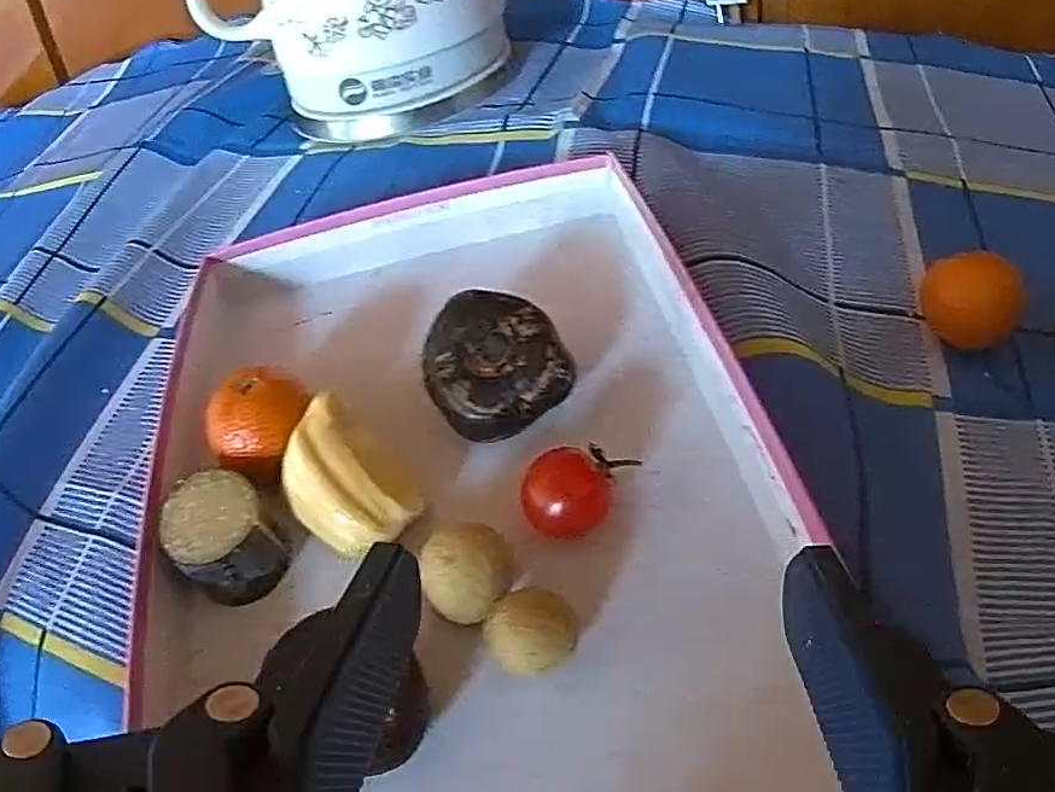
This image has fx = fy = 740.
I'm curious how wide the cherry tomato is. 1.0 inches
Depth check: which is nearer the camera, the cherry tomato or the white electric kettle? the cherry tomato
Estimate how far the white electric kettle at (376, 1) lies from the cherry tomato at (565, 491) in the physical scene. 11.9 inches
